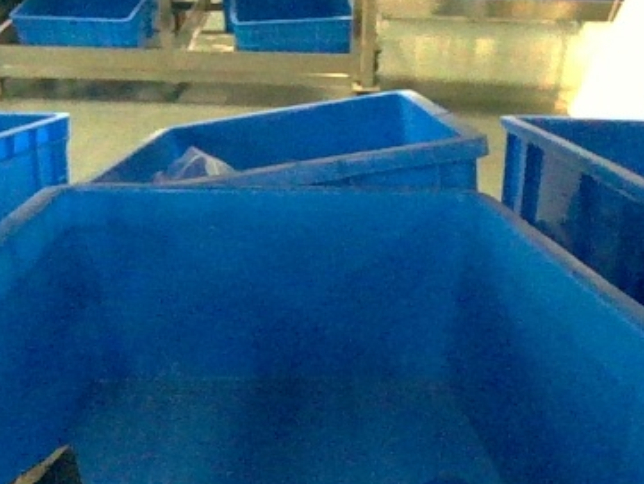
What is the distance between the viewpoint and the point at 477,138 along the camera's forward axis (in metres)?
0.582

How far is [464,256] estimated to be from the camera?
548 millimetres

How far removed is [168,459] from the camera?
478mm

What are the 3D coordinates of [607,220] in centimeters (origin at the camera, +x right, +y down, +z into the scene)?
(26.1, -1.9, 66.8)

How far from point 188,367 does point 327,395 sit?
0.387 feet

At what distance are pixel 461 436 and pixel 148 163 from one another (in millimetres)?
542

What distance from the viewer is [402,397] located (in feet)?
1.820

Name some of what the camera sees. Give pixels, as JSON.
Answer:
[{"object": "steel rack", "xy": [172, 54]}]

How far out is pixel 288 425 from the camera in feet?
1.710

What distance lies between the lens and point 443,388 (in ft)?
1.856

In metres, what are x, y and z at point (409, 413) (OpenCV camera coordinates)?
(0.065, 0.129, 0.532)

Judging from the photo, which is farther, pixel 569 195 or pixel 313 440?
pixel 569 195

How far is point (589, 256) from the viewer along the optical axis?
2.327ft

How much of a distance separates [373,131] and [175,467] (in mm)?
640

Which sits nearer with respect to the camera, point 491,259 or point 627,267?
point 491,259

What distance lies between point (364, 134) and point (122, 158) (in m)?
0.354

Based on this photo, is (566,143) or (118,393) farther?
(566,143)

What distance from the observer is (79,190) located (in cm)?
53.9
